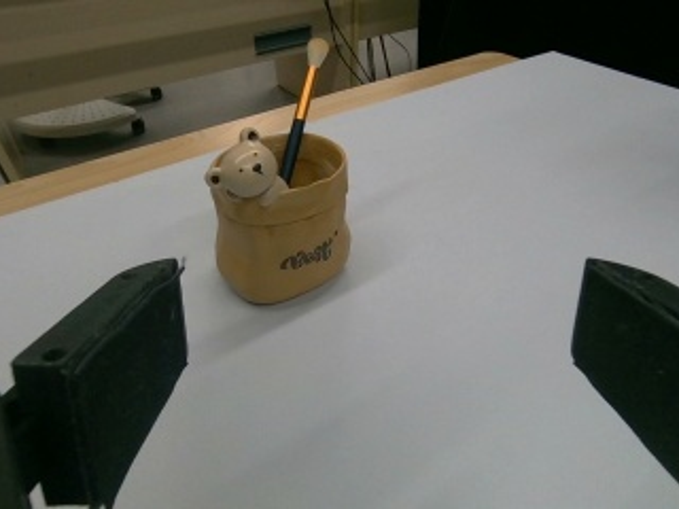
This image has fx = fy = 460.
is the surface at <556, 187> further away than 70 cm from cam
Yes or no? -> no
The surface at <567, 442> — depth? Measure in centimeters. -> In this image, the depth of the surface at <567, 442> is roughly 21.4 cm.
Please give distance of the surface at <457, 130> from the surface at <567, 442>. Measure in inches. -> The straight-line distance between the surface at <457, 130> and the surface at <567, 442> is 12.9 in.
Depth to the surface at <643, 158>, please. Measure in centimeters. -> The surface at <643, 158> sits 41.7 cm from the camera.
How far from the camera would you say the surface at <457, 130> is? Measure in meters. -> The distance from the camera to the surface at <457, 130> is 0.463 m.
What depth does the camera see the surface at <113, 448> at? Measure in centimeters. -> Looking through the camera, the surface at <113, 448> is about 6.9 cm away.
